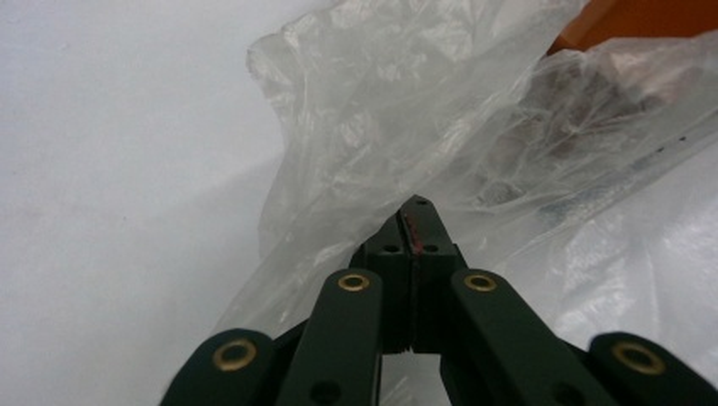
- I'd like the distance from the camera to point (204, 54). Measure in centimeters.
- Looks like 15.4 cm.
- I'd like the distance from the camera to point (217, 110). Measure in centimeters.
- Looks like 14.2 cm.
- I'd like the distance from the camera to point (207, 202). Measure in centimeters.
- Looks like 12.6 cm.
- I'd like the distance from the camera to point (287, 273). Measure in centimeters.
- Looks like 9.7 cm.
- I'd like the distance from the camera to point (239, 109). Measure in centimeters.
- Looks like 14.2 cm.
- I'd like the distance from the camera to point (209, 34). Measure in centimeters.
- Looks like 15.9 cm.
